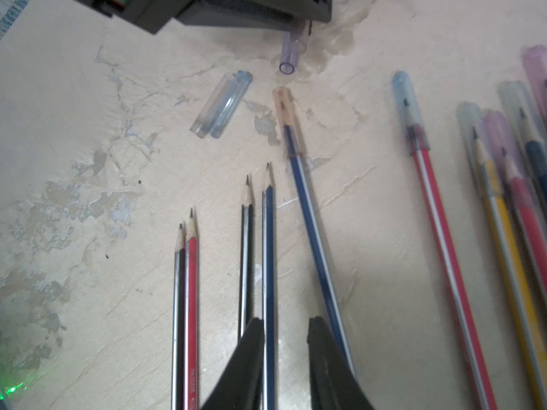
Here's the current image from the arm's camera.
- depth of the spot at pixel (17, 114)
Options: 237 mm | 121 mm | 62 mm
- 237 mm
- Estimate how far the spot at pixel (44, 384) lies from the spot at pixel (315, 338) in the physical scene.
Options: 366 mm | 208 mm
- 208 mm
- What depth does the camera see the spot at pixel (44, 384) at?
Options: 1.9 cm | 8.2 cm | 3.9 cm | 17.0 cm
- 17.0 cm
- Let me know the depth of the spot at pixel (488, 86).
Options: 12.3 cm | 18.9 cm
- 12.3 cm
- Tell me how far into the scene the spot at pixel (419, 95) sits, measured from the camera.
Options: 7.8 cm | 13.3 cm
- 13.3 cm
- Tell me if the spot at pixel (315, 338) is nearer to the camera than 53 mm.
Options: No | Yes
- No
